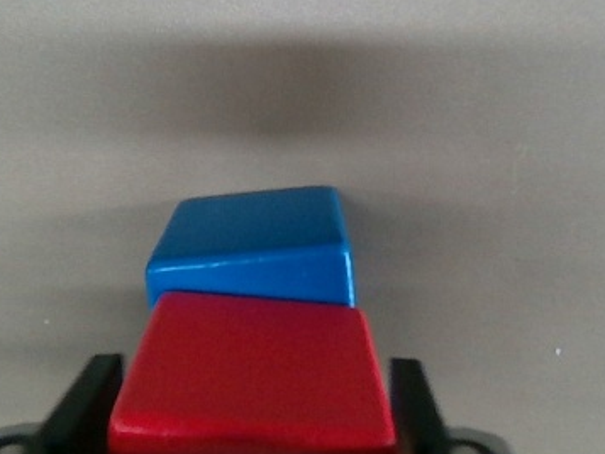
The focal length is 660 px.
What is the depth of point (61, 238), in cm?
20.2
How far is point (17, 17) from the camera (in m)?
0.185
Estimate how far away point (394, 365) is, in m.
0.149
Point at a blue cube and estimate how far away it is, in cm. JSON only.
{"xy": [258, 251], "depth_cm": 15.9}
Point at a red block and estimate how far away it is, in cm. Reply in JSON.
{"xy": [249, 412], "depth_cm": 11.8}
